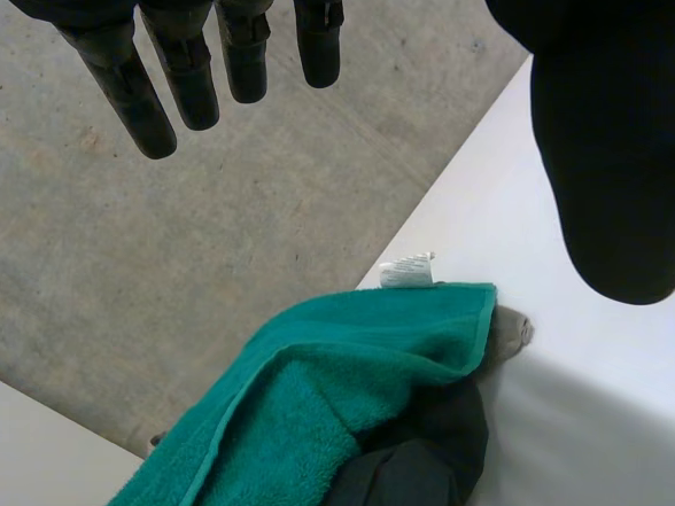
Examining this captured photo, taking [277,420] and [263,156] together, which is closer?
[277,420]

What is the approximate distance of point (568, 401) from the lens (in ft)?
0.845

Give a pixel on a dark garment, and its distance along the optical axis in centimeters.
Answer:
(413, 474), 22.8 centimeters

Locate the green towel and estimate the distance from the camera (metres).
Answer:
[333, 394], 0.272 metres

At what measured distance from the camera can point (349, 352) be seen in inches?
10.84

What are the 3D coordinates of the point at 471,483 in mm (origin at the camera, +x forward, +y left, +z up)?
(257, -77, -133)

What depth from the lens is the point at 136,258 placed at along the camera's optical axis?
606 mm

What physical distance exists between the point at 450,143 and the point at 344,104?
0.175 m

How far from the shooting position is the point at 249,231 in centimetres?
63.8

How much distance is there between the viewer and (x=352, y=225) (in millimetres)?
674

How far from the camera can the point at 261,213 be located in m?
0.640

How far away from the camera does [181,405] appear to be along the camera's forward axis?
641 millimetres

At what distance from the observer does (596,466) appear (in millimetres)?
224

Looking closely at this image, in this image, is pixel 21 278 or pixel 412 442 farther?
pixel 21 278

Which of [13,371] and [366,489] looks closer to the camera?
[366,489]

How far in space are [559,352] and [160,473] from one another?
0.252m

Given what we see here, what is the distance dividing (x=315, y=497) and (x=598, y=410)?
15.7 cm

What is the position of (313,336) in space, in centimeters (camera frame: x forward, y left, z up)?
(33.0, 1.7, -6.1)

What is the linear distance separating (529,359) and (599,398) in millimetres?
59
